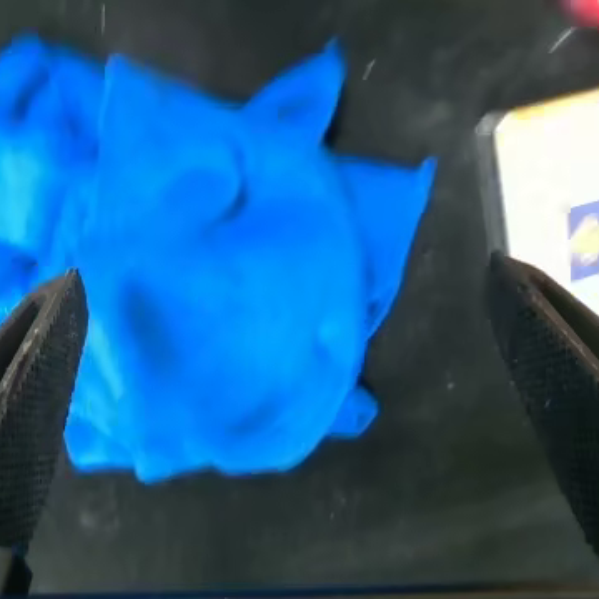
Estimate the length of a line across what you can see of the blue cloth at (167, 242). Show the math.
Actual span ≈ 13.9 cm
Edge pixels: (164, 478), (170, 81)
Span in pixels = √((170 - 164)² + (478 - 81)²) = 397 px
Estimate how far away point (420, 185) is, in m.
0.212
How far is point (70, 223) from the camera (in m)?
0.167
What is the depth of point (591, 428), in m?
0.083
